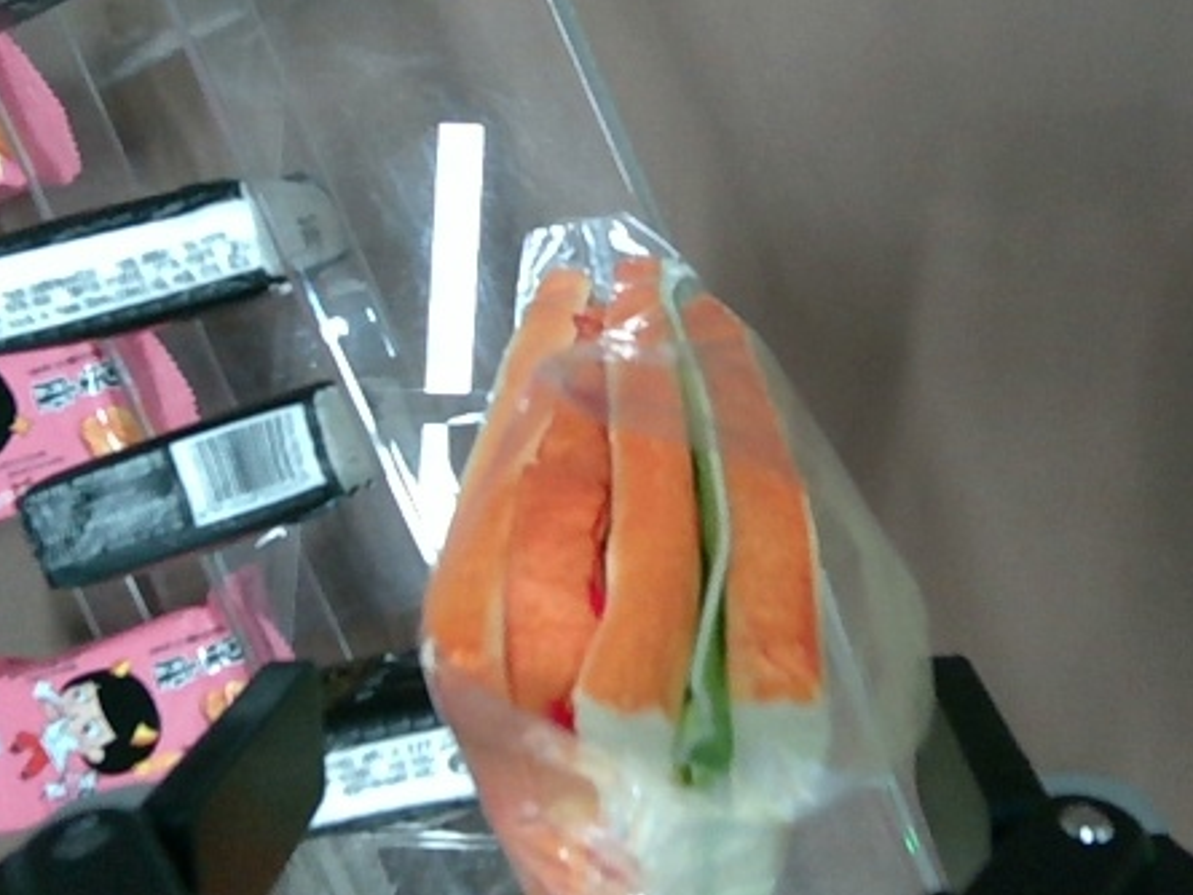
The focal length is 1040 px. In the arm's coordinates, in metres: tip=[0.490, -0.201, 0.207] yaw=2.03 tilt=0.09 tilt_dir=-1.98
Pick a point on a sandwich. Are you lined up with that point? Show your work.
Sandwich: pixel (625, 556)
Spot straight below the gripper: (628, 670)
Error right in the picture ~ 0.004 m
Error up in the picture ~ 0.025 m
Picture right, in the arm's axes = (cos(yaw), sin(yaw)) = (cos(2.03), sin(2.03)) = (-0.443, 0.896)
Picture up, in the arm's axes = (-sin(yaw), cos(yaw)) = (-0.896, -0.443)
Move = error right * picture right + error up * picture up = 0.004 * (-0.443, 0.896) + 0.025 * (-0.896, -0.443) = (-0.024, -0.007) m
Target = tip + move = (0.490, -0.201) + (-0.024, -0.007) = (0.466, -0.208) m
Distance to move = sqrt((-0.024)**2 + (-0.007)**2) = 0.025 m
Lined up (within 0.02 m)? 0.025 >= 0.02, so no
